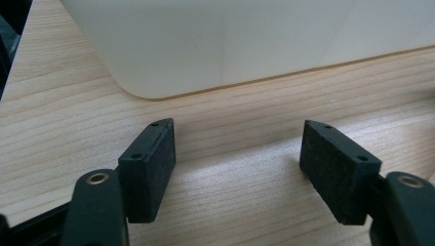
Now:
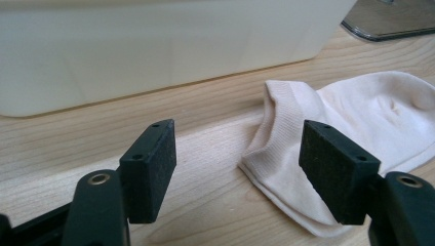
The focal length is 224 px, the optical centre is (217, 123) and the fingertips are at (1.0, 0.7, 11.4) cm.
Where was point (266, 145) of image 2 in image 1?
out of view
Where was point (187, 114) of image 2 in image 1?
[338, 105]
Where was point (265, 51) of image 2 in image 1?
out of view
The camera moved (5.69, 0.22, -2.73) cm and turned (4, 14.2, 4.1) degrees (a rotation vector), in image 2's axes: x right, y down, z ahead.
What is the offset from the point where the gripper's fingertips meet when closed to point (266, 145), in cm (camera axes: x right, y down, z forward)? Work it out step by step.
In image 1: out of view, so can't triangulate
Depth ≈ 13.4 cm
Right of the camera = (x - centre x) × depth / focal length = (266 - 217) × 13.4 / 224 = 2.9 cm
Down from the camera = (y - centre y) × depth / focal length = (145 - 123) × 13.4 / 224 = 1.3 cm
From the fingertips = (right, down, depth) - fingertips = (2.9, 1.3, 13.4) - (1.0, 0.7, 11.4) = (1.9, 0.6, 2.0) cm
Between the fingers? no
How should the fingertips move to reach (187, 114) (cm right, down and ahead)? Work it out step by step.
In image 1: (338, 105)
Lens distortion: small
Corrected for the turn = (338, 105) rotated by (-4, -14.2, -4.1) degrees = (272, 116)
Shift in x = 272 - 187 = 85 px
Pixels from centre = 272 - 217 = 55 px
Depth = (focal length × move right - pixels from centre × move ahead) / shift = (224 × 5.69 - 55 × (-2.73)) / 85 = (1274.56 - (-150.15)) / 85 = 1424.71 / 85 = 16.8 cm
Right of the camera = (x - centre x) × depth / focal length = (187 - 217) × 16.8 / 224 = -2.2 cm
Down from the camera = (y - centre y) × depth / focal length = (114 - 123) × 16.8 / 224 = -0.7 cm
From the fingertips = (right, down, depth) - fingertips = (-2.2, -0.7, 16.8) - (1.0, 0.7, 11.4) = (-3.2, -1.4, 5.4) cm
Between the fingers? no
